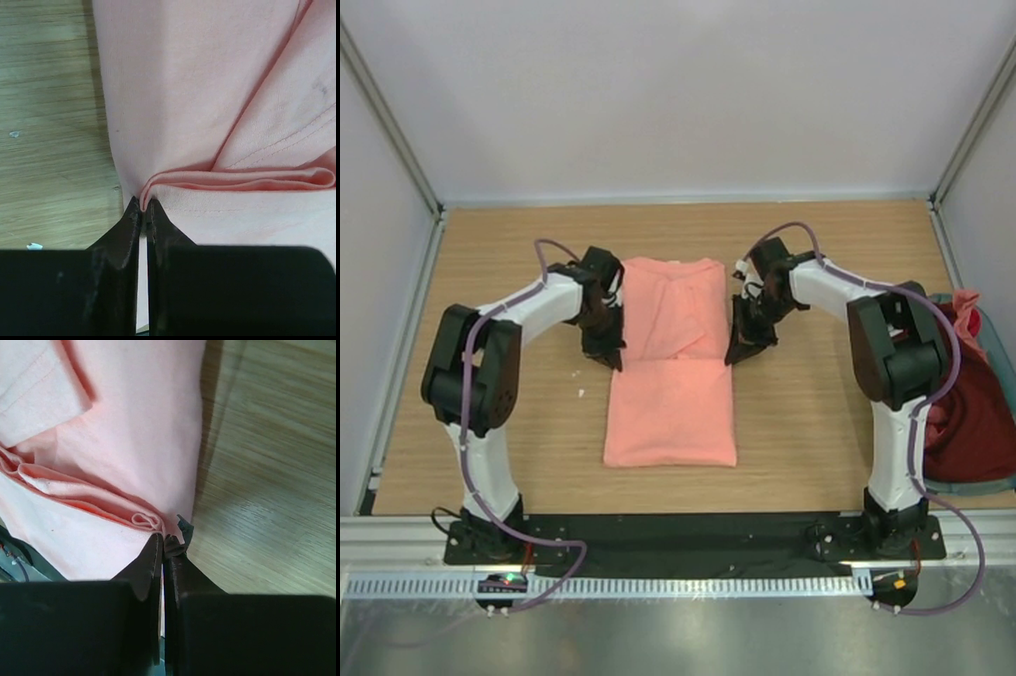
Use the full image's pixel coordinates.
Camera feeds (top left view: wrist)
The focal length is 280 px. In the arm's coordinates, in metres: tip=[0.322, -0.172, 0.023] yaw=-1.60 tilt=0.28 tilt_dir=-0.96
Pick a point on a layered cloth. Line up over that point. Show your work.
Layered cloth: at (222, 105)
Spot straight below the gripper: (140, 187)
Offset right in the image: about 0.040 m
Offset up in the image: about 0.050 m
Image right, in the arm's axes = (cos(yaw), sin(yaw)) = (cos(-1.60), sin(-1.60)) = (-0.029, -1.000)
Image up, in the arm's axes = (-sin(yaw), cos(yaw)) = (1.000, -0.029)
Move = offset right * image right + offset up * image up = 0.040 * (-0.029, -1.000) + 0.050 * (1.000, -0.029) = (0.049, -0.041) m
Goal = tip + move = (0.322, -0.172) + (0.049, -0.041) = (0.371, -0.213) m
Distance to move = sqrt(0.049^2 + (-0.041)^2) = 0.064 m
Already lined up (within 0.02 m)? 0.064 >= 0.02, so no
